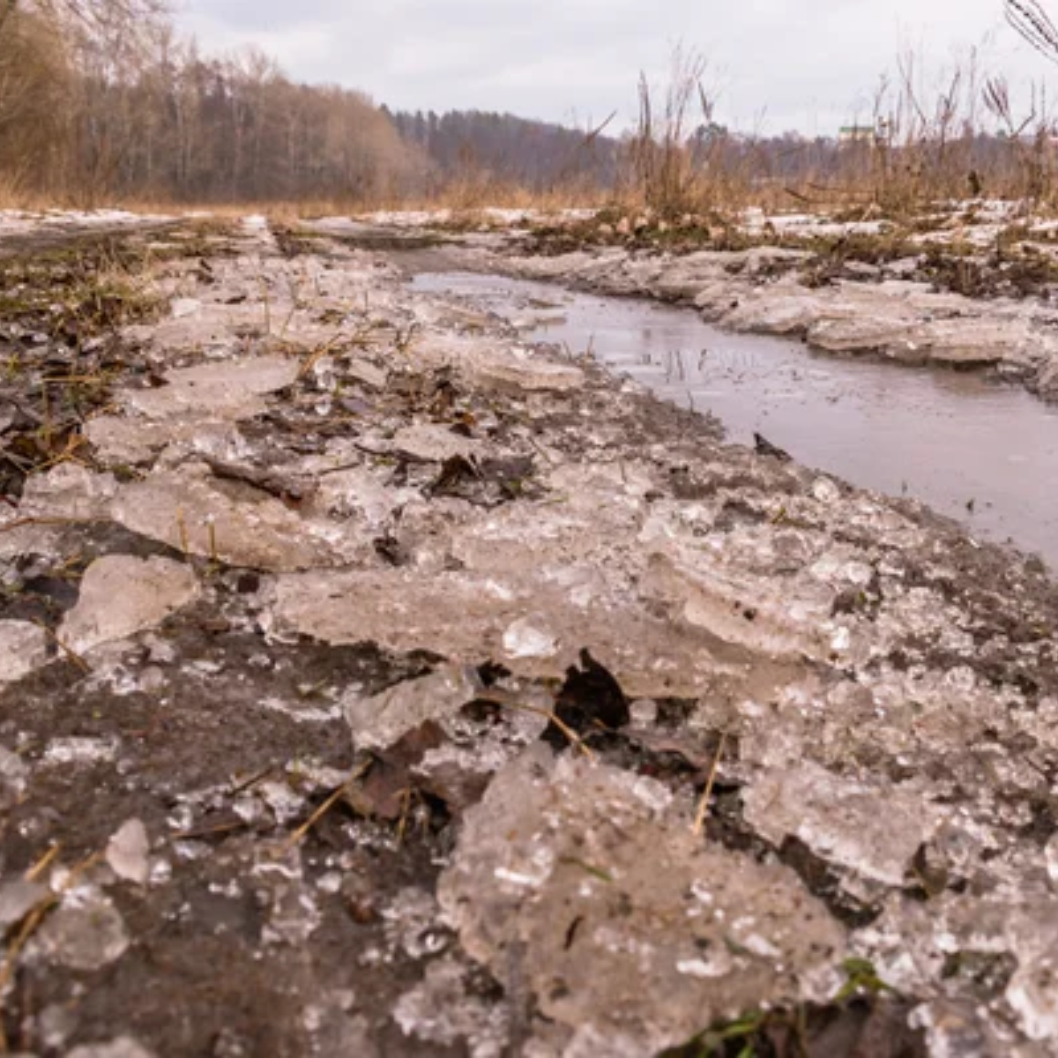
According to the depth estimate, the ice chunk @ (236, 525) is 78.9 cm from the camera.
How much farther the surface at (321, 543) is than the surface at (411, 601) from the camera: 11.1 cm.
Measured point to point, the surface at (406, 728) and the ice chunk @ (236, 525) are 27.5 cm apart.
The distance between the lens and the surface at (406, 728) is 59.6 cm.
